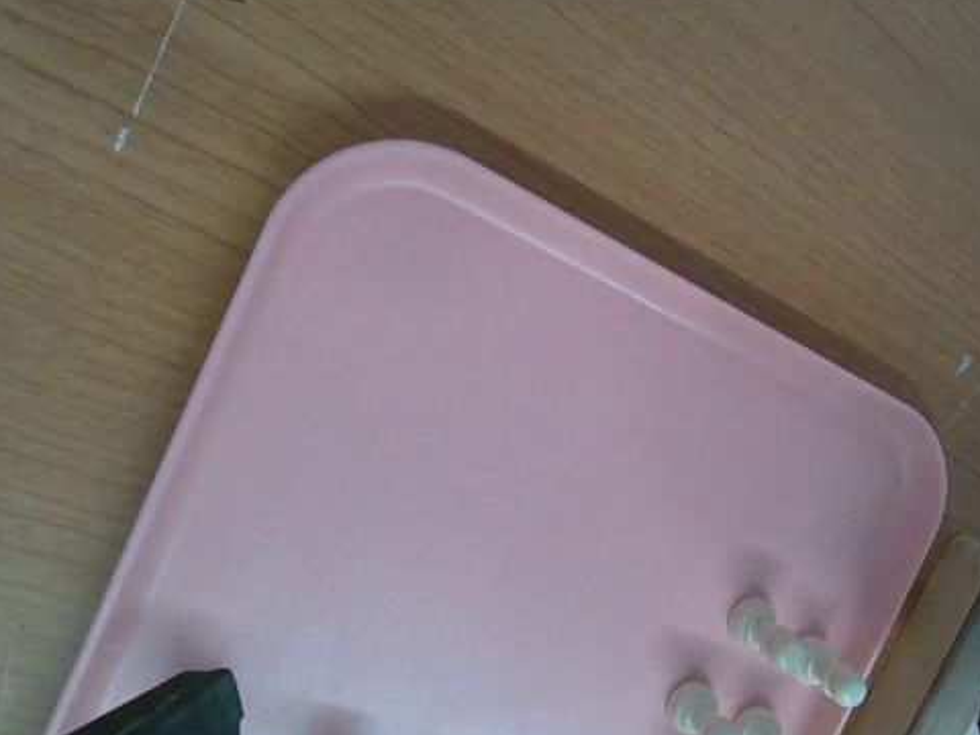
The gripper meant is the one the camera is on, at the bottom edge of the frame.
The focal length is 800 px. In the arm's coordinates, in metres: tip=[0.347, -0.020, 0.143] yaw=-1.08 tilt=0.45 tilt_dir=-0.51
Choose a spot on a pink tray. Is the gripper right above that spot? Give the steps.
Pink tray: at (482, 470)
Spot straight below the gripper: (430, 477)
Offset right in the image: about 0.014 m
Offset up in the image: about 0.001 m
Image right, in the arm's axes = (cos(yaw), sin(yaw)) = (cos(-1.08), sin(-1.08)) = (0.471, -0.882)
Image up, in the arm's axes = (-sin(yaw), cos(yaw)) = (0.882, 0.471)
Move = offset right * image right + offset up * image up = 0.014 * (0.471, -0.882) + 0.001 * (0.882, 0.471) = (0.007, -0.012) m
Target = tip + move = (0.347, -0.020) + (0.007, -0.012) = (0.354, -0.032) m
Distance to move = sqrt(0.007^2 + (-0.012)^2) = 0.014 m
Lined up (within 0.02 m)? 0.014 < 0.02, so yes
